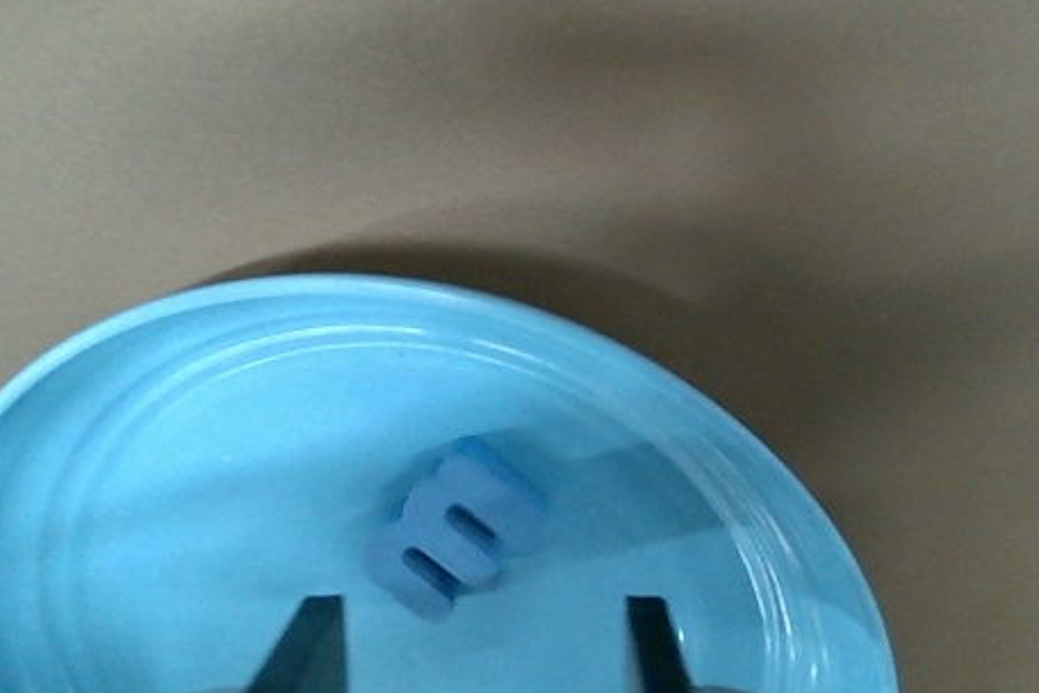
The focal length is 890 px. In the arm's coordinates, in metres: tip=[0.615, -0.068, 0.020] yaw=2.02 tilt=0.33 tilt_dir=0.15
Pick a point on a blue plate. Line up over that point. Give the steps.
Blue plate: at (101, 504)
Spot straight below the gripper: (496, 575)
Error right in the image ≈ -0.080 m
Error up in the image ≈ 0.016 m
Image right, in the arm's axes = (cos(yaw), sin(yaw)) = (cos(2.02), sin(2.02)) = (-0.434, 0.901)
Image up, in the arm's axes = (-sin(yaw), cos(yaw)) = (-0.901, -0.434)
Move = error right × image right + error up × image up = -0.080 × (-0.434, 0.901) + 0.016 × (-0.901, -0.434) = (0.020, -0.079) m
New position = tip + move = (0.615, -0.068) + (0.020, -0.079) = (0.635, -0.147) m
Length of the move = √(0.020² + (-0.079)²) = 0.081 m
Lined up before moving (within 0.02 m)? 0.081 ≥ 0.02, so no
